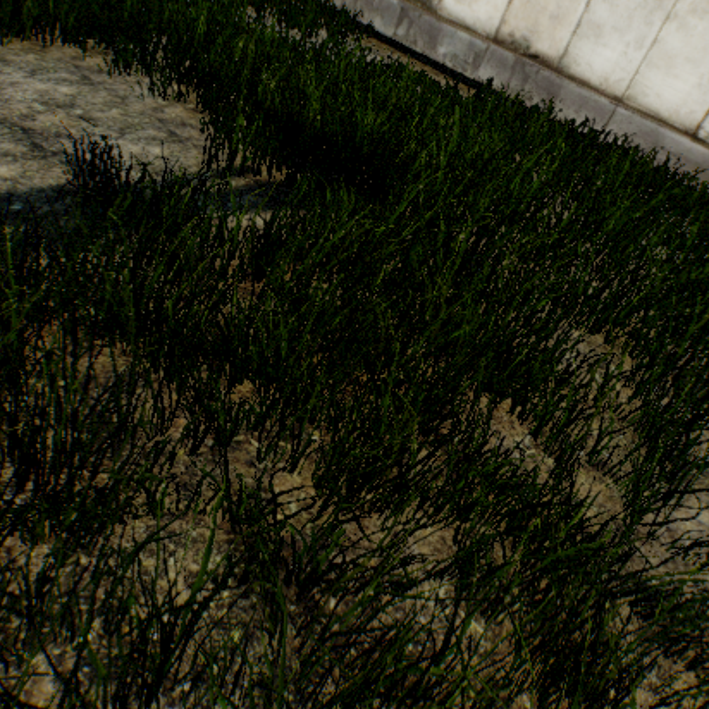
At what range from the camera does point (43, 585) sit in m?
1.63

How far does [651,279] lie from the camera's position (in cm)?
394

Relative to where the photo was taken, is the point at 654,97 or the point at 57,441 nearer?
the point at 57,441

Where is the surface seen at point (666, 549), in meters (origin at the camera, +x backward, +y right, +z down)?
(-2.46, 1.41, 0.86)

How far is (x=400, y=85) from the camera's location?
592cm

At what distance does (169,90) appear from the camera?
4786 mm

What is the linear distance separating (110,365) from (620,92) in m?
8.82

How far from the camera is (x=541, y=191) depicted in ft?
13.9

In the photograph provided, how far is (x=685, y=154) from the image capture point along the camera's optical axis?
7894mm

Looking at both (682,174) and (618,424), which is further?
(682,174)

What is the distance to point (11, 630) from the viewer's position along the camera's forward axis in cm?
162

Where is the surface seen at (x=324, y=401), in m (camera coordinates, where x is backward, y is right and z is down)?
(-2.34, -0.11, 0.18)

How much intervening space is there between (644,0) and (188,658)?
9.65 m

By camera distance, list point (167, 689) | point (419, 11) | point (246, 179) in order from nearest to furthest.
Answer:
point (167, 689) < point (246, 179) < point (419, 11)

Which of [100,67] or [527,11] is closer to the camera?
[100,67]

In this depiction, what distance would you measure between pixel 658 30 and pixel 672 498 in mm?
7960

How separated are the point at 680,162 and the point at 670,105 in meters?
0.89

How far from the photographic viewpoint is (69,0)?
4997mm

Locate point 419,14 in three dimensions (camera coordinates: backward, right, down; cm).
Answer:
(-928, 117, -615)

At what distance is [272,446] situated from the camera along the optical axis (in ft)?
7.03

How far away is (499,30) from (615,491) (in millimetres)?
8708

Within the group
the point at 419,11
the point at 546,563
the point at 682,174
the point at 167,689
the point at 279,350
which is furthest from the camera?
the point at 419,11

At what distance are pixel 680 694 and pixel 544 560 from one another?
1.83 feet
